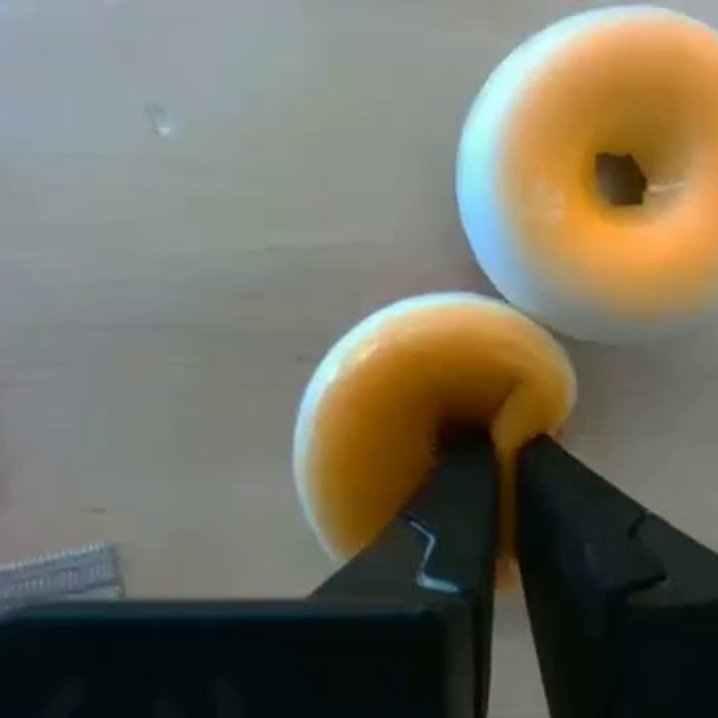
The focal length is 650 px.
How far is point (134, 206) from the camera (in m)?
0.109
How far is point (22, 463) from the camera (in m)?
0.114
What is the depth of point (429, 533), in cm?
6.9
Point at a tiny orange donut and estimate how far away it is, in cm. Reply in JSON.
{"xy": [397, 399], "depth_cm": 9.9}
